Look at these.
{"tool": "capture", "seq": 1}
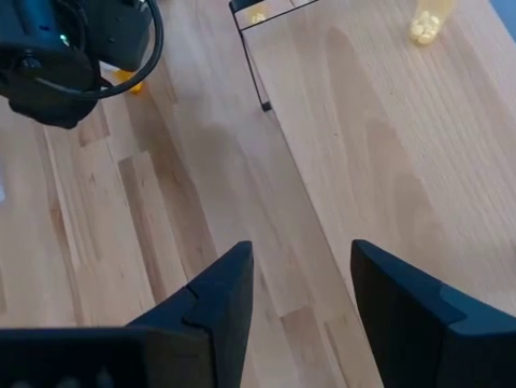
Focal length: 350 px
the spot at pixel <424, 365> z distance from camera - 2.5 inches
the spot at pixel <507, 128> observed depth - 10.0 inches
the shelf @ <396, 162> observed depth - 10.3 inches
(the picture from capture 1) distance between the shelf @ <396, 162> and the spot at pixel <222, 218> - 8.9 inches
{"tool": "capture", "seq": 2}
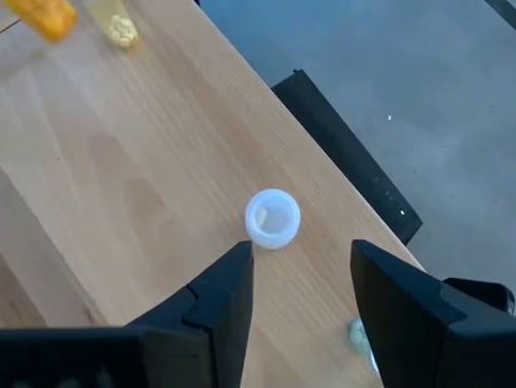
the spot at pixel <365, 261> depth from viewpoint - 3.6 inches
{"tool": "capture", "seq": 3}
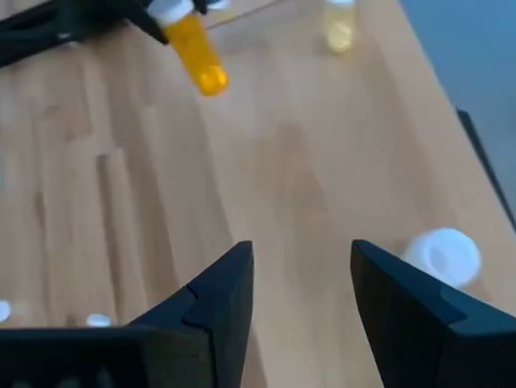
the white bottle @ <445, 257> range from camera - 7.1 inches
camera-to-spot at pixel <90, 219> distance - 19.0 inches
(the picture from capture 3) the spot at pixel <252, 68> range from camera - 12.4 inches
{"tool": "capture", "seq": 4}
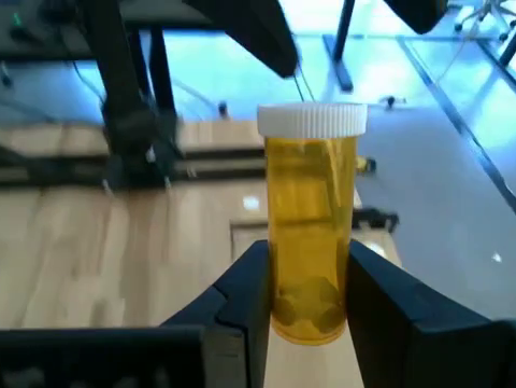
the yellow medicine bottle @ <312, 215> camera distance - 3.4 inches
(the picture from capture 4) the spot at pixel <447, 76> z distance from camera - 103.9 inches
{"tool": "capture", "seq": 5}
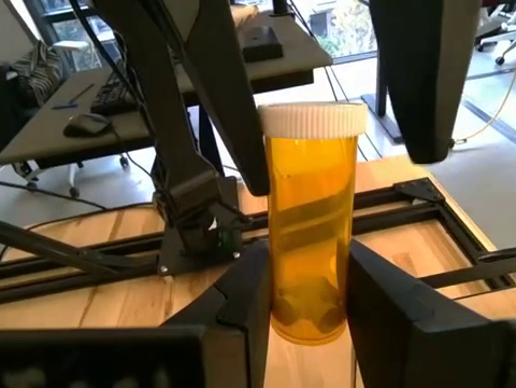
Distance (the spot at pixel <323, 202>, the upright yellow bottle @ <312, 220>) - 0.2 inches
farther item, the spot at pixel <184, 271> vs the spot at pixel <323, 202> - the spot at pixel <184, 271>
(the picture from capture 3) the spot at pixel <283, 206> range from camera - 10.9 inches
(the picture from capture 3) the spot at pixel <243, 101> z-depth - 12.1 inches
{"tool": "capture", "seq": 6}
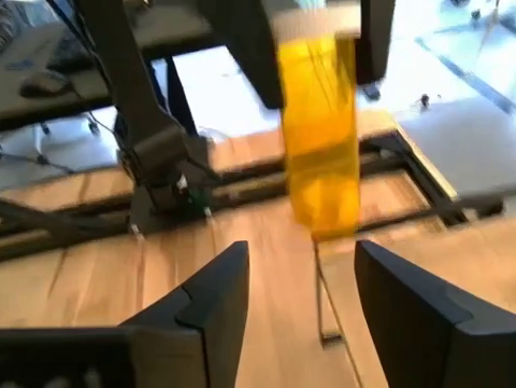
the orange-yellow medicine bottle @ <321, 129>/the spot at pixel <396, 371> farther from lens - the orange-yellow medicine bottle @ <321, 129>
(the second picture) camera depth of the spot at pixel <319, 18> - 56.1 inches
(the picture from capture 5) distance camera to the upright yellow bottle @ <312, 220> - 3.4 inches
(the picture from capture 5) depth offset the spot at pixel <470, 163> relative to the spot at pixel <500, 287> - 67.9 inches
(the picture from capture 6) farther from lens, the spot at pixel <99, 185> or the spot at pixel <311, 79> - the spot at pixel <99, 185>
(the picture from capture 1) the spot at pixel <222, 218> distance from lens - 16.7 inches
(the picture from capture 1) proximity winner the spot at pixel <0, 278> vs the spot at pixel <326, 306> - the spot at pixel <326, 306>
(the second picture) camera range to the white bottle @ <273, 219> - 7.7 inches
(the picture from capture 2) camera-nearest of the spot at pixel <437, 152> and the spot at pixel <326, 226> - the spot at pixel <326, 226>
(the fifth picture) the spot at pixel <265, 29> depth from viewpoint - 36.9 inches
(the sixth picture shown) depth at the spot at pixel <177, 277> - 18.3 inches
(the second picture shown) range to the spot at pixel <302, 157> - 10.6 inches
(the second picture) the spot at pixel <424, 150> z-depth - 50.8 inches
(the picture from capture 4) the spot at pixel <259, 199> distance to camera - 25.8 inches
